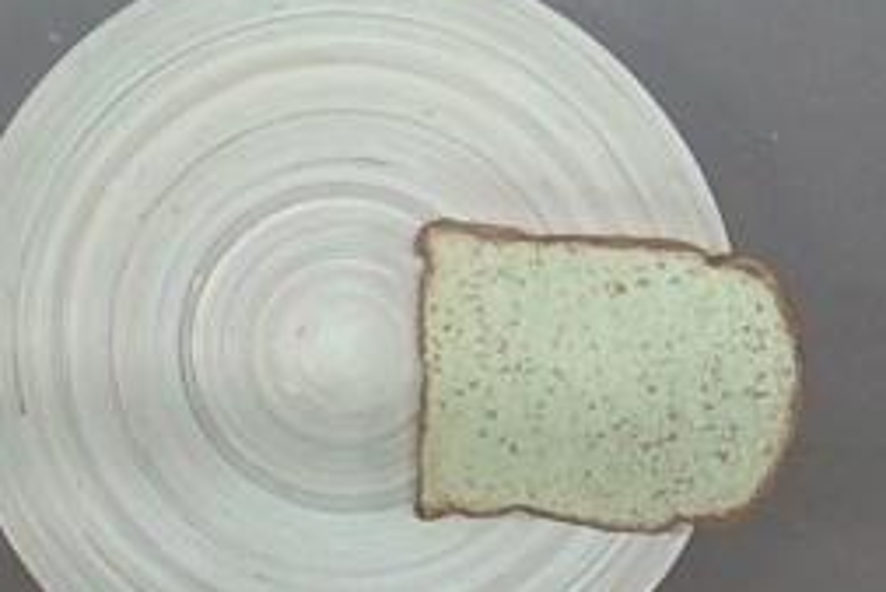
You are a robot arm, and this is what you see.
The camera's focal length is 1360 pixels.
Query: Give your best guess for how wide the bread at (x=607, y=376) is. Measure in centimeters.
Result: 13.8cm
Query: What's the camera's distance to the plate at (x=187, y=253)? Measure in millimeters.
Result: 533mm
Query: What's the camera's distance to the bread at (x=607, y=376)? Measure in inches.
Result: 20.0in
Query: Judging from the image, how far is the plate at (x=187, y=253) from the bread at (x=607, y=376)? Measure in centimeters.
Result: 17.0cm
